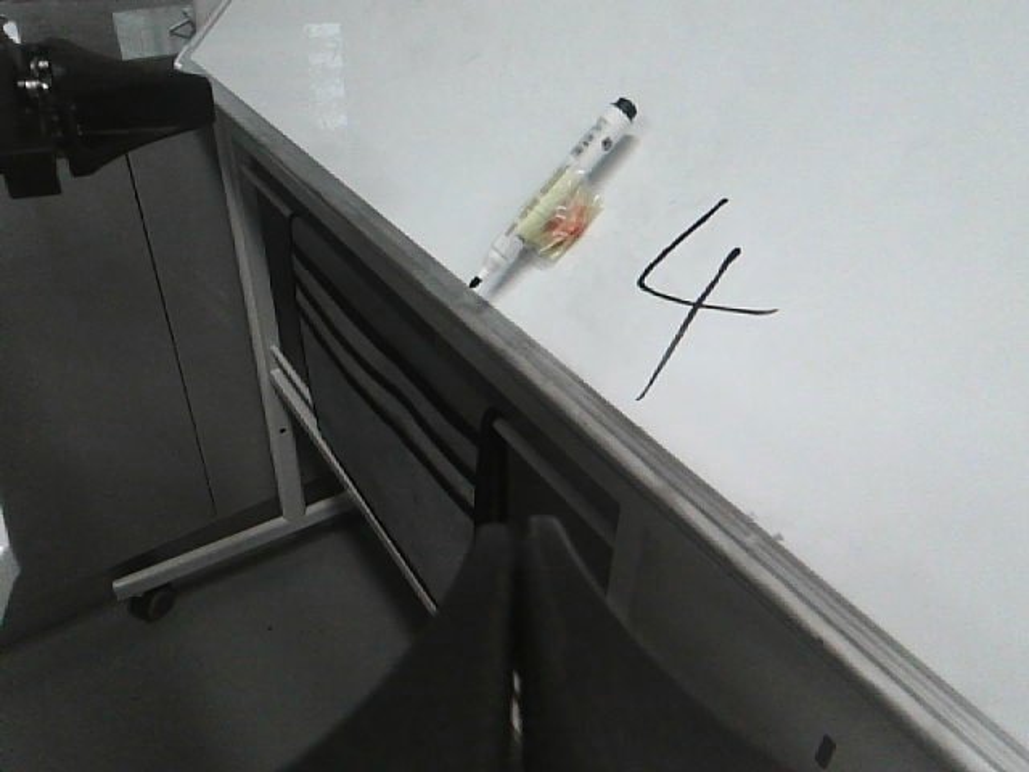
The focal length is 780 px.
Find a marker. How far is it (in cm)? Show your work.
Position in the image: (605, 132)
Edges: (475, 287), (631, 102)
Apparent size = sqrt((631 - 475)^2 + (287 - 102)^2) = 242 px
Physical size ≈ 13.4 cm
Distance = focal length * physical size / apparent size = 780 * 13.4 / 242 = 43.2 cm
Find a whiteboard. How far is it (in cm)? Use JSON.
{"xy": [859, 129], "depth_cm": 36.3}
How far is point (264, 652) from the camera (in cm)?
126.2
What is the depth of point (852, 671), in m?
0.275
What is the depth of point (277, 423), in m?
1.264
